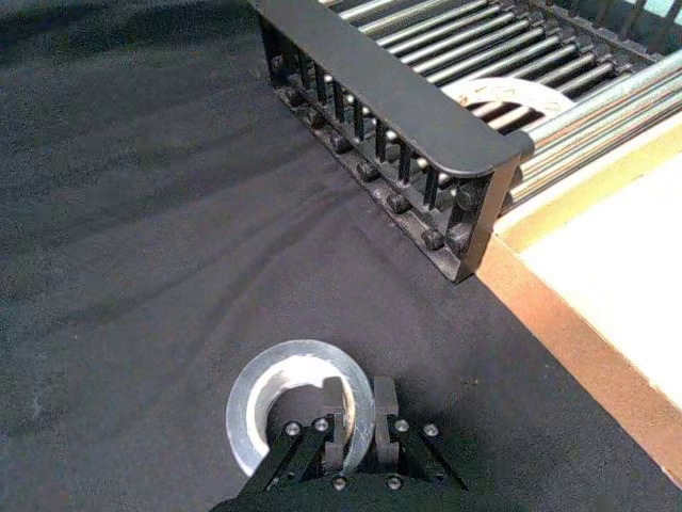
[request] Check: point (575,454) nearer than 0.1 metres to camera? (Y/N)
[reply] N.
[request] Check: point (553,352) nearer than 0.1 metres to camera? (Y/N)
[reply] N.
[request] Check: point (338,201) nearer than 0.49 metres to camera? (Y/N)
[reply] Y.
